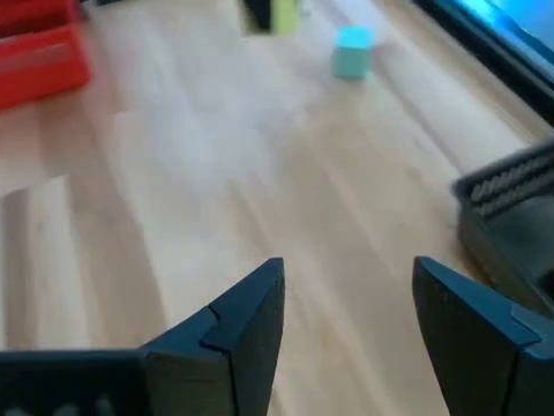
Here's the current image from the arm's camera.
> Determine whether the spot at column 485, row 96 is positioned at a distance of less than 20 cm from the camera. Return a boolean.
False
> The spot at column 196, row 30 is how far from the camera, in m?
0.388 m.
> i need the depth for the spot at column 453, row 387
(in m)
0.076 m.
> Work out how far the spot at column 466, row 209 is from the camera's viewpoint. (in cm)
20.2 cm.
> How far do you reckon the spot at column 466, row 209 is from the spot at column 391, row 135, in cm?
10.9 cm.
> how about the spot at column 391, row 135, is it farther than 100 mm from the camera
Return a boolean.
True
